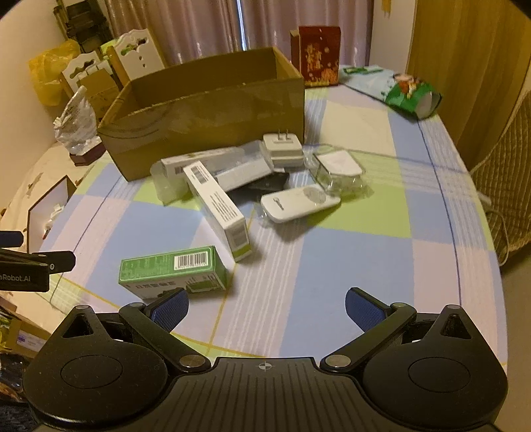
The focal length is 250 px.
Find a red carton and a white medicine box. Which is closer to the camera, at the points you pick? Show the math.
Red carton: pixel (318, 56), depth ≈ 45.9 cm
White medicine box: pixel (218, 209), depth ≈ 25.5 cm
Depths: 25.5 < 45.9
Answer: white medicine box
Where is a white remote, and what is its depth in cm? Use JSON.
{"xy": [298, 202], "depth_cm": 29.4}
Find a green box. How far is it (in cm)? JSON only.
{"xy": [173, 269], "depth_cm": 23.5}
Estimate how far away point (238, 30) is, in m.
1.19
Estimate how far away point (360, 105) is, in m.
0.48
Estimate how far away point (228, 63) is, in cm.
43.9
